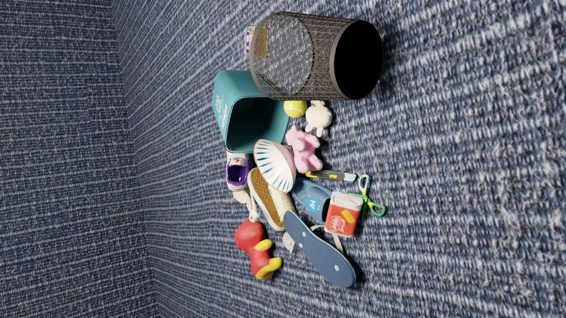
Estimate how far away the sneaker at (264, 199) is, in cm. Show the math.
Opposite edges: (252, 168), (278, 231)
Physical span parallel to the image plane ≈ 22.1 cm
Apparent span = √((278 - 252)² + (231 - 168)²) = 68 px
Focal length ≈ 410 px
Distance = focal length · physical span / apparent span = 410 · 22.1 / 68 = 133.2 cm
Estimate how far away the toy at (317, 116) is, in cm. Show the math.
Opposite edges: (319, 100), (319, 137)
Physical span parallel to the image plane ≈ 9.9 cm
Apparent span = 137 - 100 = 37 px
Distance = focal length · physical span / apparent span = 410 · 9.9 / 37 = 109.7 cm
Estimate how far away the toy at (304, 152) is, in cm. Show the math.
Opposite edges: (295, 124), (313, 171)
Physical span parallel to the image plane ≈ 13.9 cm
Apparent span = √((313 - 295)² + (171 - 124)²) = 50 px
Distance = focal length · physical span / apparent span = 410 · 13.9 / 50 = 114.0 cm
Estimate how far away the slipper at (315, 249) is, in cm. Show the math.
Opposite edges: (283, 216), (352, 284)
Physical span parallel to the image plane ≈ 26.9 cm
Apparent span = √((352 - 283)² + (284 - 216)²) = 97 px
Distance = focal length · physical span / apparent span = 410 · 26.9 / 97 = 113.7 cm
